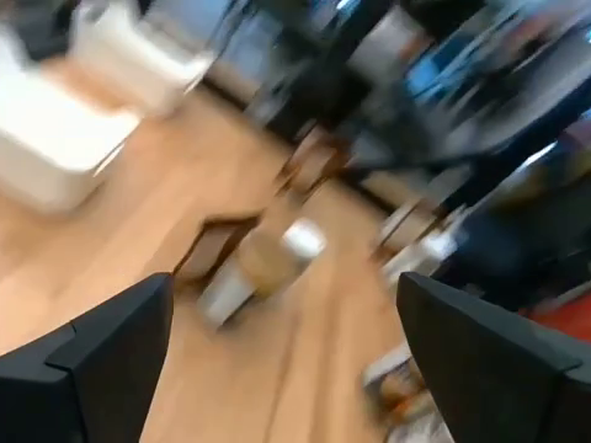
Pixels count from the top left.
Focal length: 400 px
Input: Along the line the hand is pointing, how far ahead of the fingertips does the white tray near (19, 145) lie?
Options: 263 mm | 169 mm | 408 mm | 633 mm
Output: 263 mm
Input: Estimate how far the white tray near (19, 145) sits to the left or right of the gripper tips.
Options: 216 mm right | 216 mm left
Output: 216 mm left
